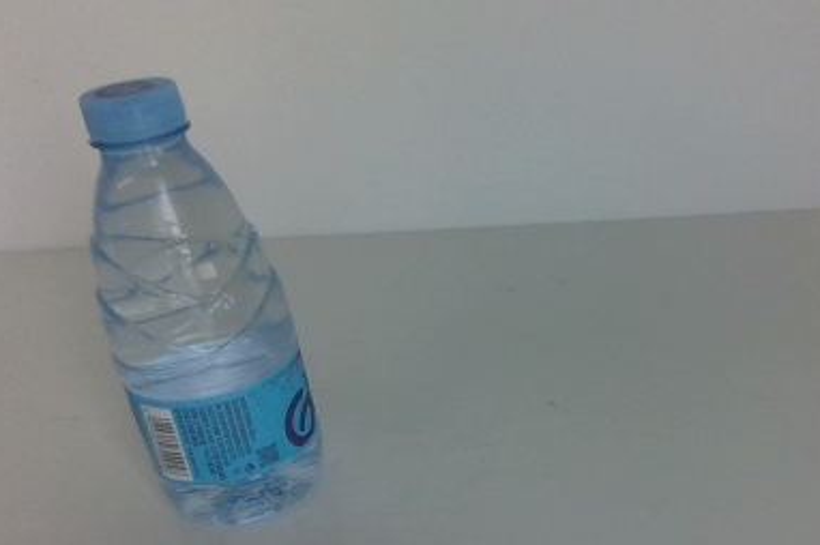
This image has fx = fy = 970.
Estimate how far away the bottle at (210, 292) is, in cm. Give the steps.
True span: about 6.2 cm
Opposite edges: (105, 328), (274, 271)
Apparent span = sqrt((274 - 105)^2 + (328 - 271)^2) = 178 px
Distance from the camera = focal length * true span / apparent span = 970 * 6.2 / 178 = 33.8 cm
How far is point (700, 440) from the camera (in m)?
0.415
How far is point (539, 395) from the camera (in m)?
0.458
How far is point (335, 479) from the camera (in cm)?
41.0
